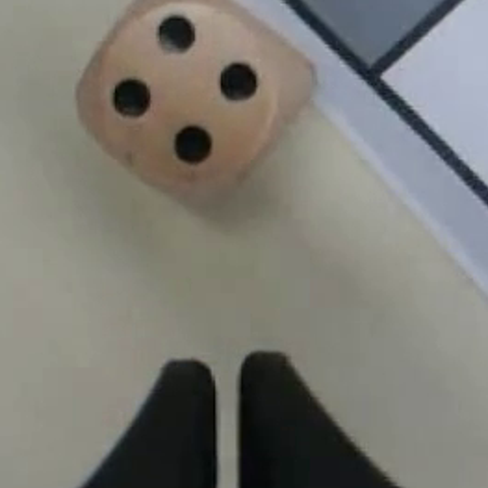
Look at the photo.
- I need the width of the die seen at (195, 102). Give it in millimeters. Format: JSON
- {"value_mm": 30}
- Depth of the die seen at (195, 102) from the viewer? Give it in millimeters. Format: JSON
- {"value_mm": 136}
